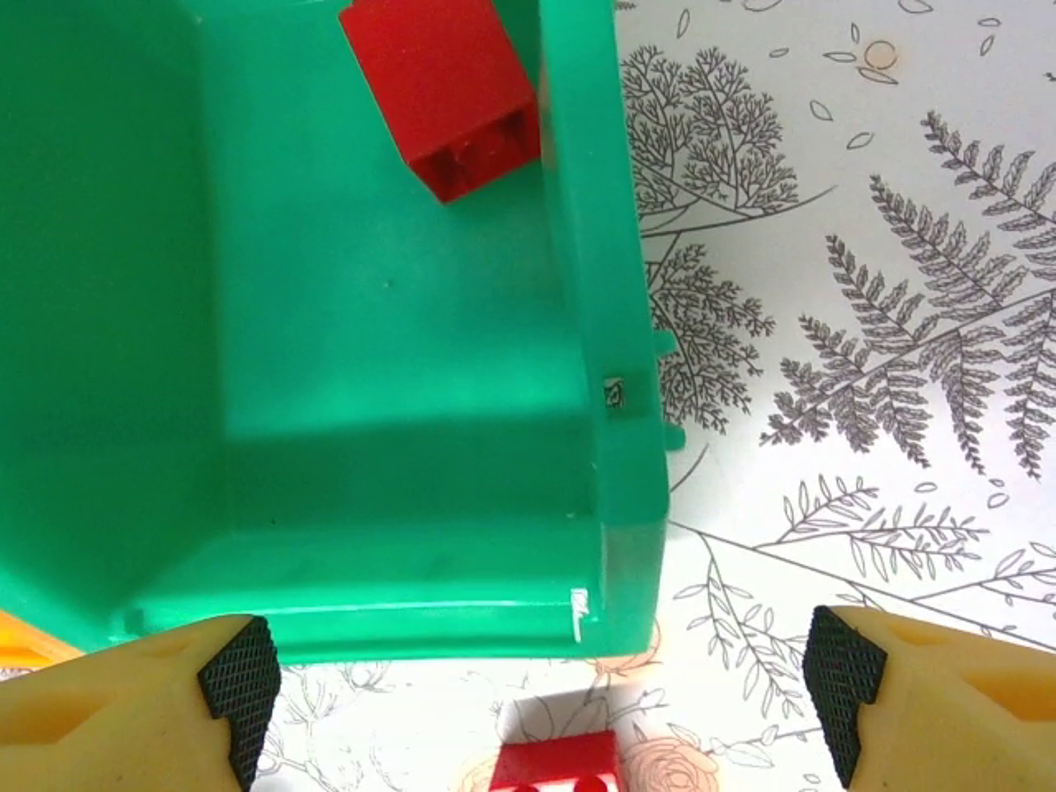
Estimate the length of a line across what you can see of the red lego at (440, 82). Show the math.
True size ≈ 3.1 cm
Edge pixels: (382, 112), (513, 47)
Apparent size = √((513 - 382)² + (112 - 47)²) = 146 px
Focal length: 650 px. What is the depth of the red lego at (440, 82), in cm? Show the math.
Distance from the camera = focal length · true size / apparent size = 650 · 3.1 / 146 = 13.8 cm
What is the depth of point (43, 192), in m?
0.118
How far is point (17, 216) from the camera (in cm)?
11.2
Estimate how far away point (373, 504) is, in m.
0.172
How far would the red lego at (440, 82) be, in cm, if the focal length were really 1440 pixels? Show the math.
Distance from the camera = focal length · true size / apparent size = 1440 · 3.1 / 146 = 30.6 cm
